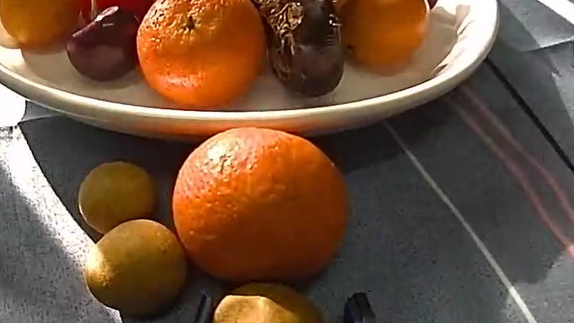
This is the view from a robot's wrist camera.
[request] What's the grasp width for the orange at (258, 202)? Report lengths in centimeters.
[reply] about 4.4 cm
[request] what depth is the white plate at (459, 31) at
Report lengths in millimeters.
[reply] about 192 mm
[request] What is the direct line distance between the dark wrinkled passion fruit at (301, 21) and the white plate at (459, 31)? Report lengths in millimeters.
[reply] about 90 mm
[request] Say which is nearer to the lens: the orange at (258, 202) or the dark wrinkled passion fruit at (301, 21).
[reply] the orange
